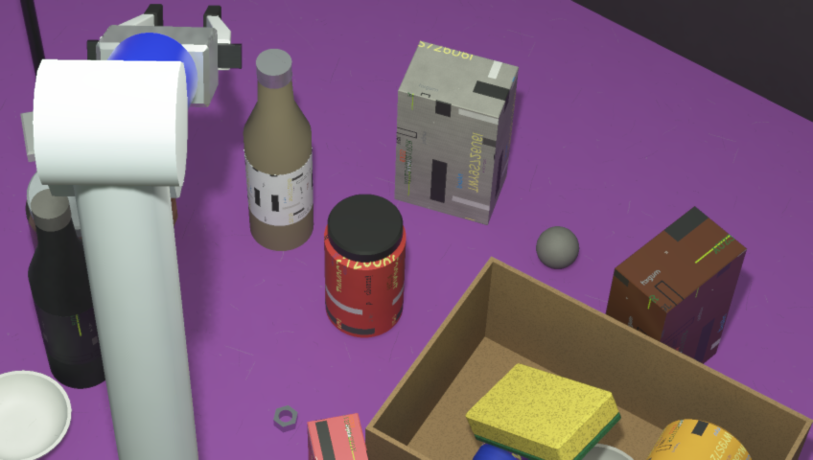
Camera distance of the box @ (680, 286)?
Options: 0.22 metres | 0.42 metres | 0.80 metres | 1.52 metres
1.52 metres
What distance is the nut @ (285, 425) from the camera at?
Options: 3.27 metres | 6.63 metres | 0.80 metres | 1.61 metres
1.61 metres
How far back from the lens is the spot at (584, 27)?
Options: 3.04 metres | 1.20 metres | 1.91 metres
1.91 metres
